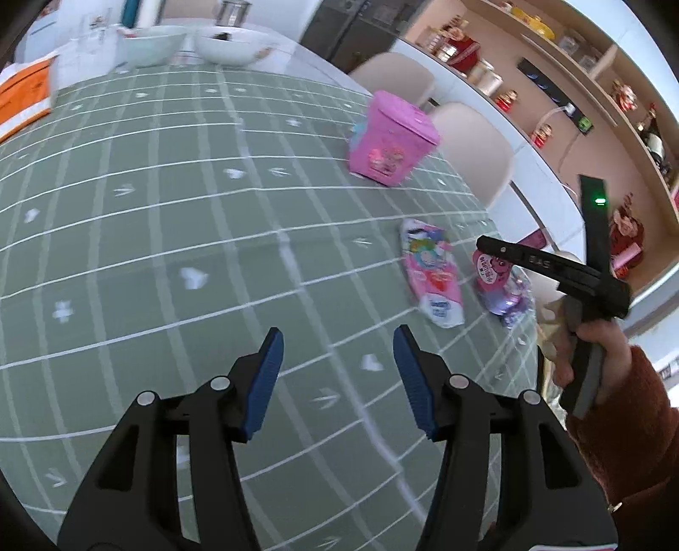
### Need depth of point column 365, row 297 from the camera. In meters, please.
0.21 meters

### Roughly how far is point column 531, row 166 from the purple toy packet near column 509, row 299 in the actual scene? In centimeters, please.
90 centimeters

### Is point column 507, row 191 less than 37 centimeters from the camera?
no

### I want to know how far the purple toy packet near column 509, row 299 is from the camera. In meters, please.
0.26 meters

